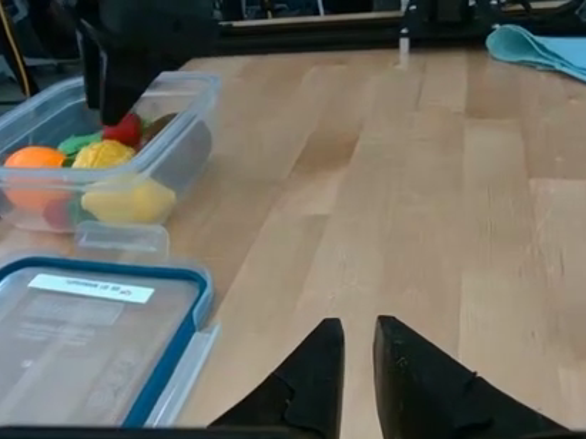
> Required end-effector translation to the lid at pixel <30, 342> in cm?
left by 18.3 cm / down by 8.4 cm / forward by 14.4 cm
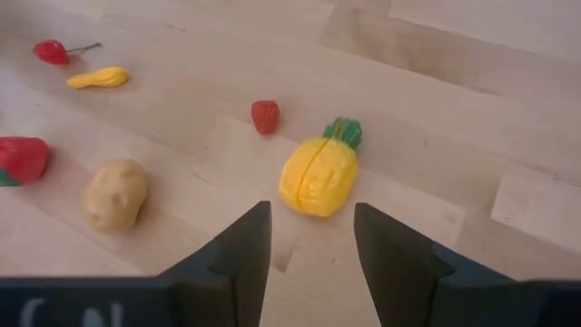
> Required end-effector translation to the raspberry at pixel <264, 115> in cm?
left by 3.1 cm / up by 0.8 cm / forward by 13.7 cm
